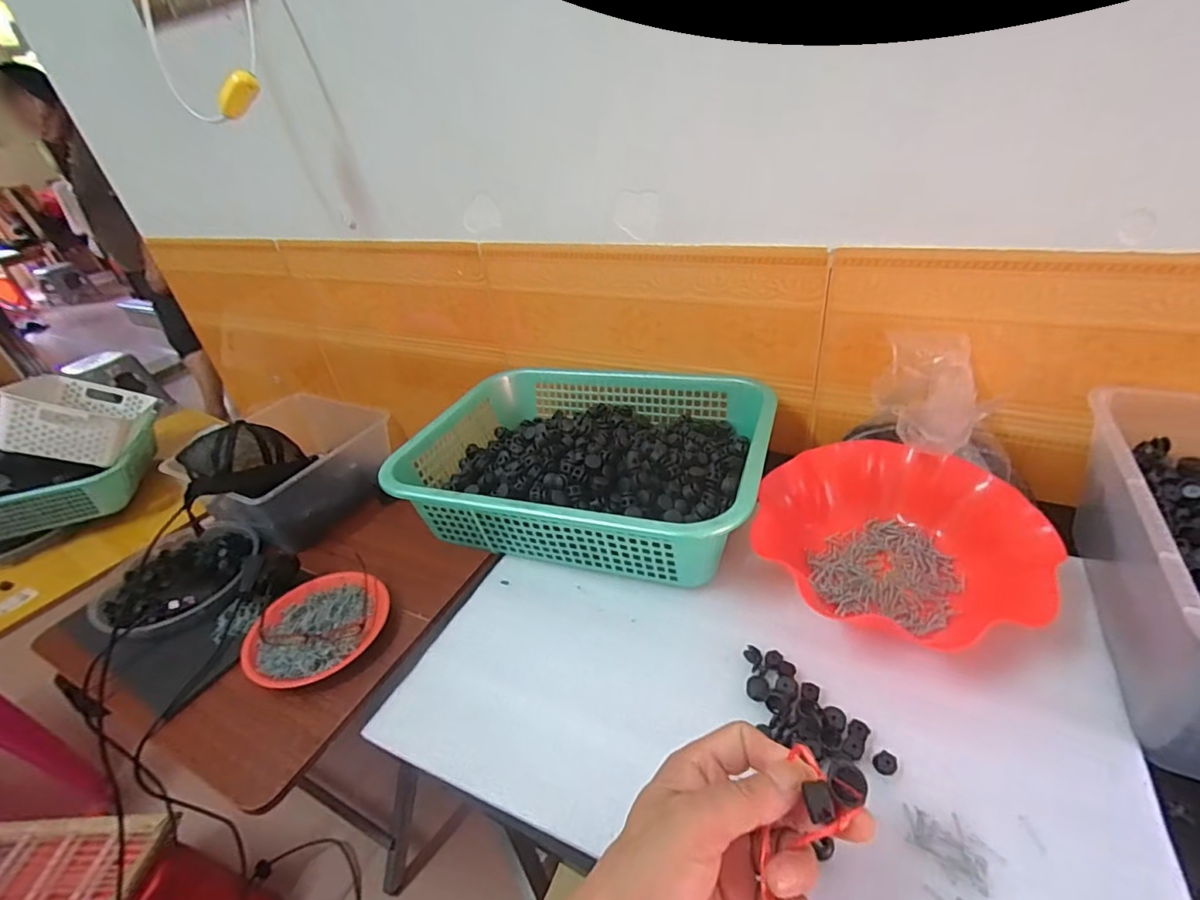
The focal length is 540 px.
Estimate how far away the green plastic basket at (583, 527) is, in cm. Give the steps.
Edge pixels: (395, 450), (751, 515)
Real size ≈ 41.8 cm
Apparent size = sqrt((751 - 395)^2 + (515 - 450)^2) = 362 px
Depth = focal length * real size / apparent size = 540 * 41.8 / 362 = 62.4 cm
